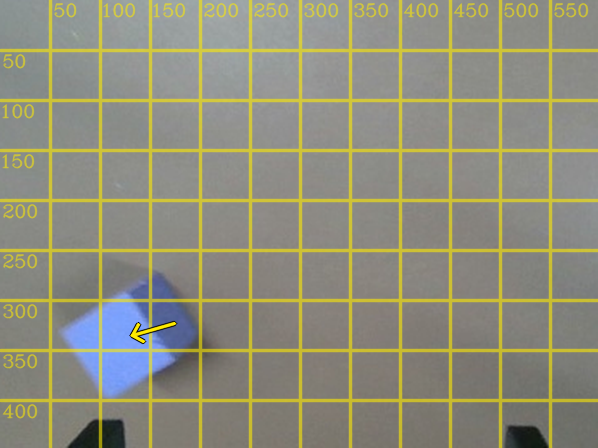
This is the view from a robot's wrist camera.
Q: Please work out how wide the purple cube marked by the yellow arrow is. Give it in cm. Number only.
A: 8.1
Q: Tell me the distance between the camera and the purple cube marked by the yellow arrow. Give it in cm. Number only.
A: 44.9
